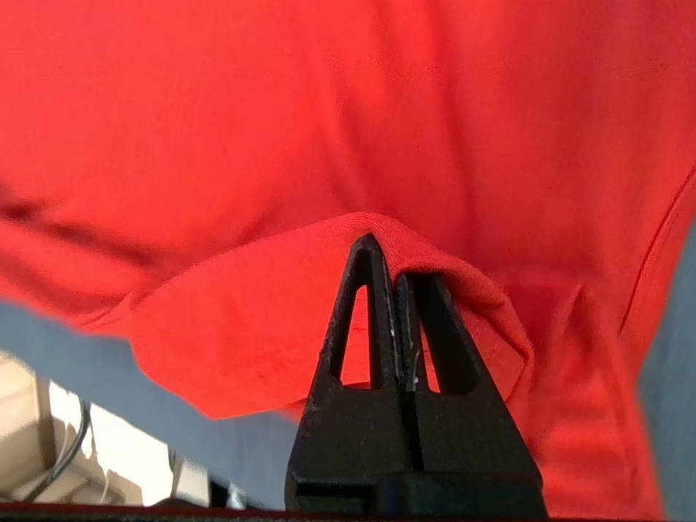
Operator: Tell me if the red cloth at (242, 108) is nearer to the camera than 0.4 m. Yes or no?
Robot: Yes.
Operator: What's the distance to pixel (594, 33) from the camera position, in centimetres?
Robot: 14.2 cm.
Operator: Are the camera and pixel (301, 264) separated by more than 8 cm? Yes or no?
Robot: Yes.
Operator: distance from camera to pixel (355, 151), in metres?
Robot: 0.183 m.
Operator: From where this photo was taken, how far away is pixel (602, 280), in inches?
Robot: 6.0 in.
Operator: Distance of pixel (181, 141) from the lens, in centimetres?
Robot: 22.6 cm.
